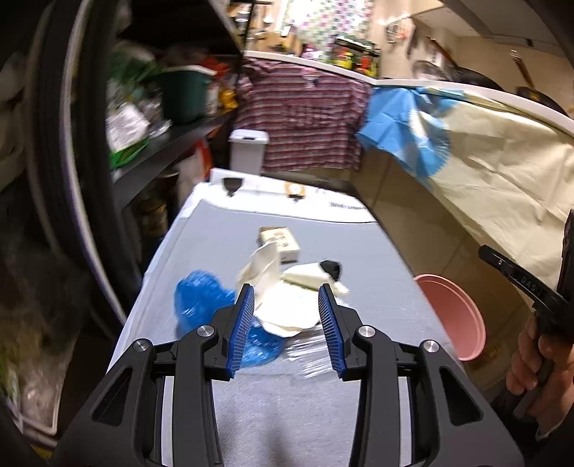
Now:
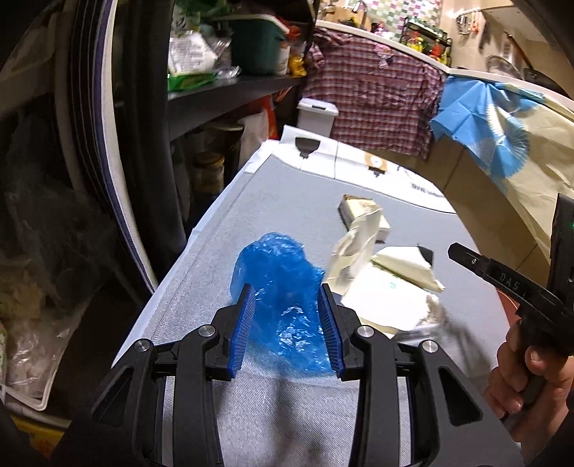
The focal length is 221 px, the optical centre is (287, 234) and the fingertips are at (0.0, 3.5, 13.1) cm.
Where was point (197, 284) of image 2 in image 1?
[153, 314]
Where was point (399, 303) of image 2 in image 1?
[305, 309]
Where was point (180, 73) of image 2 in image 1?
[119, 149]
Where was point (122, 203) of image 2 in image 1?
[93, 257]
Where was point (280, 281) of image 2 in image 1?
[205, 305]
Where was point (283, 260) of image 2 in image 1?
[203, 289]
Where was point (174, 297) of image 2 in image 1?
[139, 325]
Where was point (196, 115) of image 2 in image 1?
[136, 182]
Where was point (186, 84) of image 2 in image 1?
[125, 157]
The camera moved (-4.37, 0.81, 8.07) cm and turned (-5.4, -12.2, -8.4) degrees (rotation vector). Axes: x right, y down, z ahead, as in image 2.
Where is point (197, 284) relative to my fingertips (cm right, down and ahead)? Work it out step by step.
In image 1: (153, 314)
Lens distortion: too large to triangulate
Depth by eye ≈ 18.7 cm
Right of the camera ≈ -8.3 cm
Down from the camera ≈ 4.6 cm
From the fingertips = (right, down, depth) - fingertips = (-8.3, 4.6, 18.7) - (0.0, 3.5, 13.1) = (-8.3, 1.1, 5.6) cm
Between the fingers? no
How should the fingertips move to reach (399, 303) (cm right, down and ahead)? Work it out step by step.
In image 1: (305, 309)
Lens distortion: too large to triangulate
Depth by eye ≈ 19.5 cm
Right of the camera ≈ 11.3 cm
Down from the camera ≈ 7.0 cm
From the fingertips = (right, down, depth) - fingertips = (11.3, 7.0, 19.5) - (0.0, 3.5, 13.1) = (11.3, 3.5, 6.4) cm
Between the fingers? no
